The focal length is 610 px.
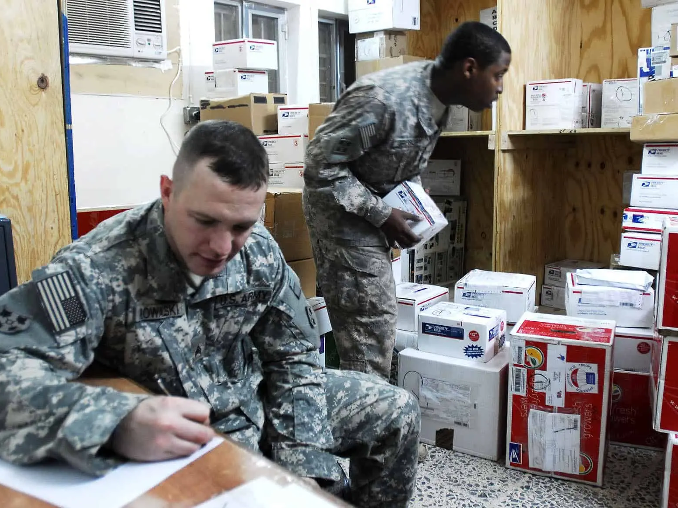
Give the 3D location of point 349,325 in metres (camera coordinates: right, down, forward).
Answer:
(0.04, 0.23, 1.98)

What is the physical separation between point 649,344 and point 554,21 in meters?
2.15

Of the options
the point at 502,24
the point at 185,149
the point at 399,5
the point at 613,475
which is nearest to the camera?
the point at 185,149

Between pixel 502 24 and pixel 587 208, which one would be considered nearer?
pixel 502 24

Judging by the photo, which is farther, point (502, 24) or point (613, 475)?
point (502, 24)

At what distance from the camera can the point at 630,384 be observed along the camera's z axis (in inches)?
83.3

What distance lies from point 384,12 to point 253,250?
297 centimetres

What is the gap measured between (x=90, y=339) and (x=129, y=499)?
0.32 meters

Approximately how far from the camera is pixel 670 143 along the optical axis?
8.05 ft

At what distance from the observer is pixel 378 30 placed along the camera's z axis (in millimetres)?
3793

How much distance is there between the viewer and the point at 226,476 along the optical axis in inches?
28.1

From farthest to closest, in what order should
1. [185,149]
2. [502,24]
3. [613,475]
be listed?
[502,24]
[613,475]
[185,149]

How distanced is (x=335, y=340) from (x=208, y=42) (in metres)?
2.30

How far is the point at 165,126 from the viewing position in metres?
3.50

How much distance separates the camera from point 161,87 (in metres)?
3.45

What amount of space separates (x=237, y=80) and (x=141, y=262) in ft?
8.28

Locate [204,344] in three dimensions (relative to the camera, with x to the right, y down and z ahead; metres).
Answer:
(-0.24, 0.16, 1.10)

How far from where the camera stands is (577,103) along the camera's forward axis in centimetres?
314

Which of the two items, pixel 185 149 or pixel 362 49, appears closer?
pixel 185 149

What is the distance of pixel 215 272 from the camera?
1.01 metres

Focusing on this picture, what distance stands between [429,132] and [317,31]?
240 cm

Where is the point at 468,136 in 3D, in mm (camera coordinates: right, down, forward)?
(761, -695, 3608)

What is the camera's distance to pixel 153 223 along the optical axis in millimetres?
1037
